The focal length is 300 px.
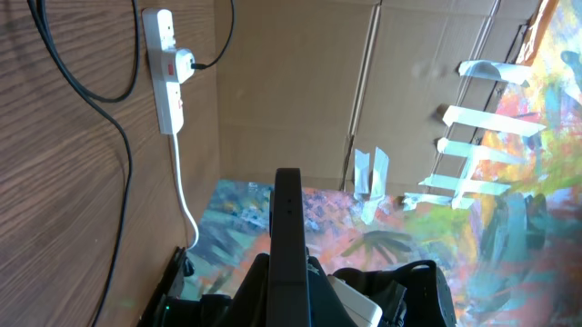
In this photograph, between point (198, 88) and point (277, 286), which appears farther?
point (198, 88)

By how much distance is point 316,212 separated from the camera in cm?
112.9

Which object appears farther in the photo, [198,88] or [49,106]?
[198,88]

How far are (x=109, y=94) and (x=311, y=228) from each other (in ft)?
3.013

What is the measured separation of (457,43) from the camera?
83.0 cm

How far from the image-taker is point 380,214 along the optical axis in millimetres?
1129

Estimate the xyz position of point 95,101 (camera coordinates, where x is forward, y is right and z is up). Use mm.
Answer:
(353, -237, 76)

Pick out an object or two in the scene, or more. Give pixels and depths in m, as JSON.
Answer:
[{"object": "cardboard wall", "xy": [300, 82], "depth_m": 0.894}]

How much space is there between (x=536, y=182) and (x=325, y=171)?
2.505 feet

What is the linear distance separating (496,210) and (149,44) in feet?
4.097

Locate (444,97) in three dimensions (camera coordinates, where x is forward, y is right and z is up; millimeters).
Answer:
(904, 470, 205)

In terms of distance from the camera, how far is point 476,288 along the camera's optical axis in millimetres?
1298

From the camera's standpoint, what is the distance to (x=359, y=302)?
0.636 feet

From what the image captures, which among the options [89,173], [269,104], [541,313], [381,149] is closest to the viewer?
[89,173]

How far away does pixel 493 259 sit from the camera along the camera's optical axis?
1.223 meters

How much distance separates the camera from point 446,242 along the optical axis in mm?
1185

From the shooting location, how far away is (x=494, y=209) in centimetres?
110.8

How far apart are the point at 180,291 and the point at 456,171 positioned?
93.9 centimetres
